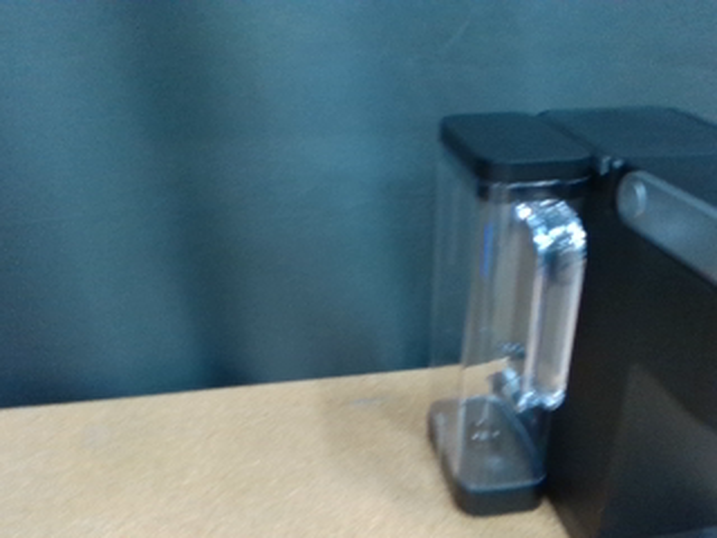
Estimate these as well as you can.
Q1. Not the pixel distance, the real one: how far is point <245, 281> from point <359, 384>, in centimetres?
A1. 16.3 cm

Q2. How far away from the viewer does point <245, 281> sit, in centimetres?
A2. 67.5 cm

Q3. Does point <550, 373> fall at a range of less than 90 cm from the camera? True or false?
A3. true

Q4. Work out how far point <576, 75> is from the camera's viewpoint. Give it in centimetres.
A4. 63.5 cm

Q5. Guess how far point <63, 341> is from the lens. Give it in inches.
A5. 27.0 in

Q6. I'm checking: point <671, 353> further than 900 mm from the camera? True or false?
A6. false

